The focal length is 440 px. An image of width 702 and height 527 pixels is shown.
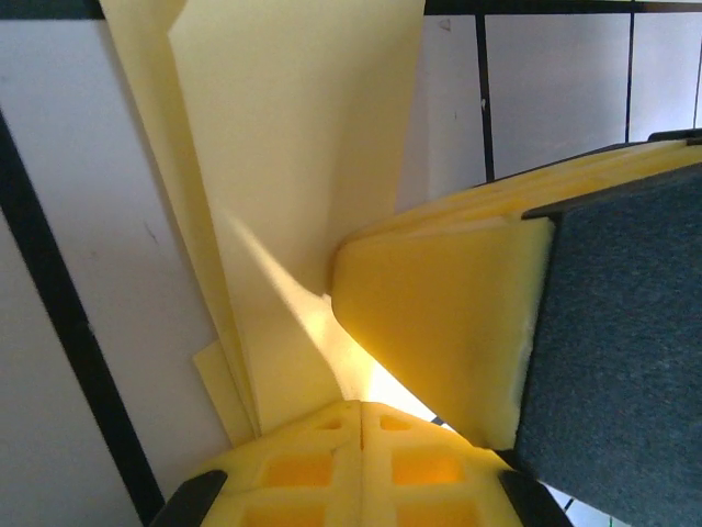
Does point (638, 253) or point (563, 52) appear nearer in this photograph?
point (638, 253)

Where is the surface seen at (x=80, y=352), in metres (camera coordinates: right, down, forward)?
(-0.037, 0.012, 0.059)

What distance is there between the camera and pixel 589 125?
15.0 cm

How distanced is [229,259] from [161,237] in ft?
0.034

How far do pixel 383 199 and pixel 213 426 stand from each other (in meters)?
0.053

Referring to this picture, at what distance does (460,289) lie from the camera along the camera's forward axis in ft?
0.196

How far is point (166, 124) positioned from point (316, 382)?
0.174ft

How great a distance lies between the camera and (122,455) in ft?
0.213

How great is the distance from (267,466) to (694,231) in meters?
0.067

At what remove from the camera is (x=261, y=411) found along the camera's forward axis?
0.255 ft

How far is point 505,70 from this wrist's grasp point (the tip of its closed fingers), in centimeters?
9.6

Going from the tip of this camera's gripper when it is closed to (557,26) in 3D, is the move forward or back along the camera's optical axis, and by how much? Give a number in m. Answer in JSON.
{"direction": "forward", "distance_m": 0.033}

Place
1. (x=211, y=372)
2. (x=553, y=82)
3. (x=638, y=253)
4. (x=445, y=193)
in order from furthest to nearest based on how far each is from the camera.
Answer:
(x=553, y=82) > (x=445, y=193) > (x=211, y=372) > (x=638, y=253)

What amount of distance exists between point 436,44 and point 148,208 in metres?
0.071

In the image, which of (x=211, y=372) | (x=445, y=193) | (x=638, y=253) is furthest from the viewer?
(x=445, y=193)

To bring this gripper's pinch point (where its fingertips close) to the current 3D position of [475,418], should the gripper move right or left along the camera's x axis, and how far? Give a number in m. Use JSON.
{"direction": "right", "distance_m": 0.016}

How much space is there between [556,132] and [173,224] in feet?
0.399

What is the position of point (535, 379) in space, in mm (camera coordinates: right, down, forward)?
(24, 15, 57)

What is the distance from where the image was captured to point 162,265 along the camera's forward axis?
0.064m

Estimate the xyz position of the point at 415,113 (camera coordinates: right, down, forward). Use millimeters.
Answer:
(14, -33, 94)

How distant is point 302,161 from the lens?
74 millimetres

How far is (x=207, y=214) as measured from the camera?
2.63 inches

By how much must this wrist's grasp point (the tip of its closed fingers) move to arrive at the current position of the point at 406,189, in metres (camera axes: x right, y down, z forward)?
(0.011, -0.051, 0.002)

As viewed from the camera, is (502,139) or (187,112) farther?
(502,139)

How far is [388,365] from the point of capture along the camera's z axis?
72mm

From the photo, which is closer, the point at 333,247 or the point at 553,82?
the point at 333,247

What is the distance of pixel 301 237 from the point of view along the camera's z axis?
7.6 cm
